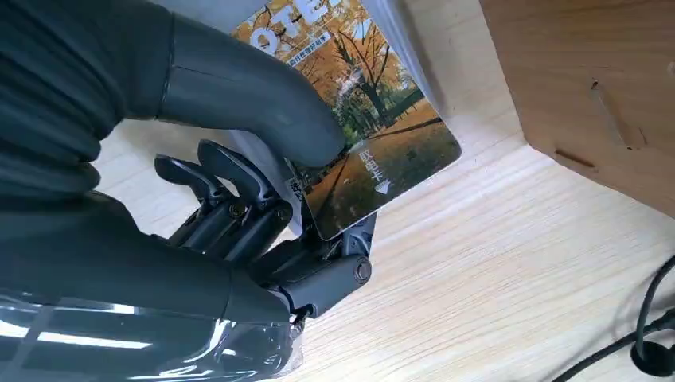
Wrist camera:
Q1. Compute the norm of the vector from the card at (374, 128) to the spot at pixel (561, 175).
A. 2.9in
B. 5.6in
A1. B

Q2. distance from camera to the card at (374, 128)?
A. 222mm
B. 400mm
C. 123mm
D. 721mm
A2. C

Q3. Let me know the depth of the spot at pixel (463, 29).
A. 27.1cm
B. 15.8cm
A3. B

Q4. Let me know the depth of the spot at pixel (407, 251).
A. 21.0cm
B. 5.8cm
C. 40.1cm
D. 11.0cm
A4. A

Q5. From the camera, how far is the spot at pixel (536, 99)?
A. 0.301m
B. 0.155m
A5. B

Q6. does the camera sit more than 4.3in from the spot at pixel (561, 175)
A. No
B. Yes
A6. B

